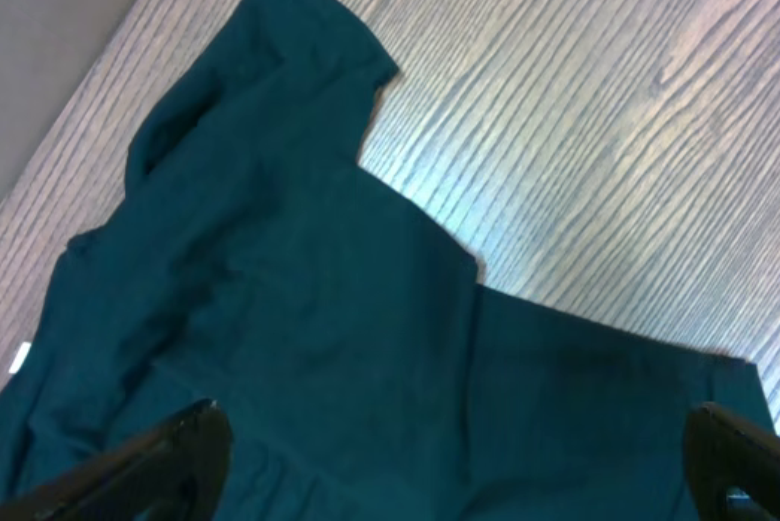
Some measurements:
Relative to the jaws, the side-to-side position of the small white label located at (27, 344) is 13.4 inches left.
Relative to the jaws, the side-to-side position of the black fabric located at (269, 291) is 5.6 inches left.
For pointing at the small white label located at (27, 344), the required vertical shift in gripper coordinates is down.
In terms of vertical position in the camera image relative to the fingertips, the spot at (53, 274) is further up.
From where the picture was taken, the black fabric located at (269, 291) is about 14.4 inches away.
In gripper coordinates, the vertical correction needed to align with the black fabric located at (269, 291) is 4.3 inches down.
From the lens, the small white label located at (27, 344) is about 15.0 inches away.
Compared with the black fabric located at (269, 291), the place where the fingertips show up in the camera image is lower.
